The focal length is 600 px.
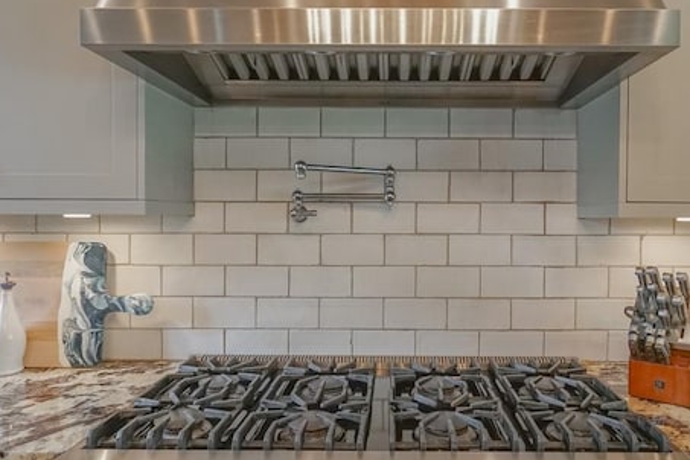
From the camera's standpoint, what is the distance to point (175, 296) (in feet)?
6.07

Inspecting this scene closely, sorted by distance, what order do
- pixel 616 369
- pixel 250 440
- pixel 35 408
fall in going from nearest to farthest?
pixel 250 440 → pixel 35 408 → pixel 616 369

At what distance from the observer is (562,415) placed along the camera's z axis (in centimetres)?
124

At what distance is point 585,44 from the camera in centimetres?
120

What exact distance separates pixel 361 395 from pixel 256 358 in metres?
0.46

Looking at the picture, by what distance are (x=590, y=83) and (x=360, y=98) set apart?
64 centimetres

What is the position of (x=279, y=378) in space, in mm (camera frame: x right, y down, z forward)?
(-172, 393, 1564)

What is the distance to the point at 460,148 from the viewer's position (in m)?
1.80

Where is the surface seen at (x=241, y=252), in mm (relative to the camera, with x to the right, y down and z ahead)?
(-316, 70, 1846)

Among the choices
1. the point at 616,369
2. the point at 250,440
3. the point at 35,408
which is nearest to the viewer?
the point at 250,440

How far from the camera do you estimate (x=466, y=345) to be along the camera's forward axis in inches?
70.5

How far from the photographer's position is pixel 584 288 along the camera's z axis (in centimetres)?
177

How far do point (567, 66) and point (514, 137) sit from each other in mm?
315

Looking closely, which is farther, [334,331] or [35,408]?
[334,331]

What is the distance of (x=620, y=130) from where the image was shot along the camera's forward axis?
147 cm

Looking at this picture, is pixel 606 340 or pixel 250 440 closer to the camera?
pixel 250 440

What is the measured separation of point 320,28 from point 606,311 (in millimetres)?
1194

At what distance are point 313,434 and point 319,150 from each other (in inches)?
36.0

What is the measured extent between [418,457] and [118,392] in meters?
0.84

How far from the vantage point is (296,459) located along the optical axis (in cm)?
108

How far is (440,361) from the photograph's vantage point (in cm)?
174

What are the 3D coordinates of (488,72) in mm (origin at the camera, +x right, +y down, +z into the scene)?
(375, -410, 1563)

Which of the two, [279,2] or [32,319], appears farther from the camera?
[32,319]
